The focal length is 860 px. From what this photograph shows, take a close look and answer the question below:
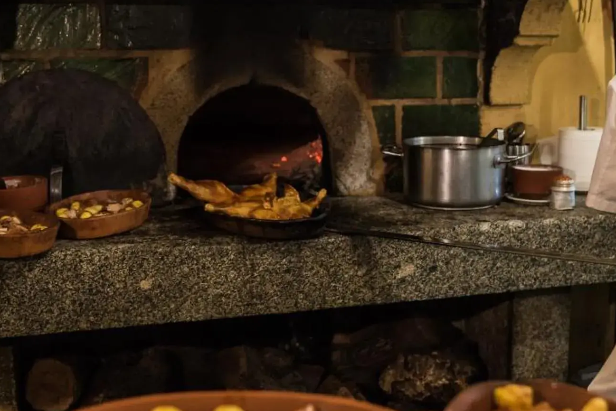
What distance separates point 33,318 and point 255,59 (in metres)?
1.35

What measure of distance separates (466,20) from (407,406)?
66.0 inches

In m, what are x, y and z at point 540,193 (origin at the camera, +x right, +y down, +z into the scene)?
(0.95, -0.05, 3.45)

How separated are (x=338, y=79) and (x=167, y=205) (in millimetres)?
874

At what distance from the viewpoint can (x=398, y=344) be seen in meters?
3.53

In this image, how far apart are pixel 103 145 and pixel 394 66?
1.25 metres

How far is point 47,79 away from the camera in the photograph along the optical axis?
11.1 ft

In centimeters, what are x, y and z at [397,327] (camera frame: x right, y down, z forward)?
(37, 50, 357)

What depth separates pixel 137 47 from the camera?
11.2 feet

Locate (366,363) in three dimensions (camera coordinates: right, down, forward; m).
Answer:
(0.24, 0.63, 3.49)

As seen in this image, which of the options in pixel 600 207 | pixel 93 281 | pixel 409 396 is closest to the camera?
pixel 600 207

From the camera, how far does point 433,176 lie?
3.28m

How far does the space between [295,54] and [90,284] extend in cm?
131

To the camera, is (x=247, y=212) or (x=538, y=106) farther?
(x=538, y=106)

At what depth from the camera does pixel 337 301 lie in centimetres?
299

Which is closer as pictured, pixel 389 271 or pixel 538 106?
pixel 389 271

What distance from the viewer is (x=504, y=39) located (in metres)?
3.65

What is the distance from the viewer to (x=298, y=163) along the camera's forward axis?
152 inches

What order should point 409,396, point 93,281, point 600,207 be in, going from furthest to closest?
point 409,396 > point 93,281 > point 600,207

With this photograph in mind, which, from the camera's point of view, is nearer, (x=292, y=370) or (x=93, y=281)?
(x=93, y=281)

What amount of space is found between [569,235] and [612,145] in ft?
3.25

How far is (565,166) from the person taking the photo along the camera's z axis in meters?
3.54

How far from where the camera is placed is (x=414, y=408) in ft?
11.1
